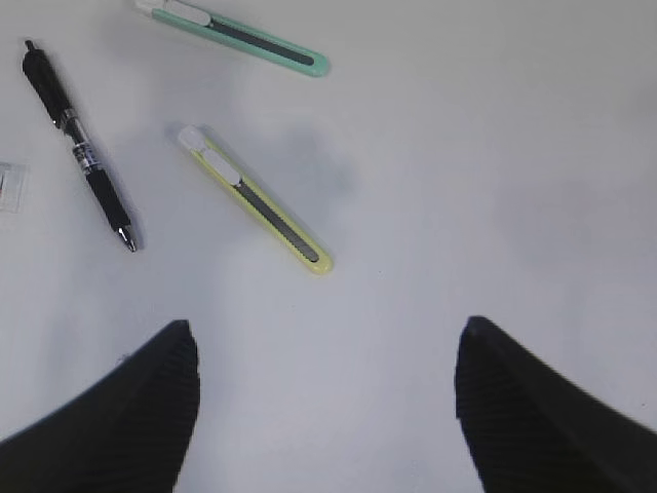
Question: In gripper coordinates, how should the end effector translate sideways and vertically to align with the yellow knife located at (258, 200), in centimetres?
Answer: Go 4 centimetres left and 4 centimetres down.

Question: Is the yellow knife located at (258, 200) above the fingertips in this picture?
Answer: Yes.

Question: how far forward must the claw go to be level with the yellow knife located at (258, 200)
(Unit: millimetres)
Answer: Estimated 201 millimetres.

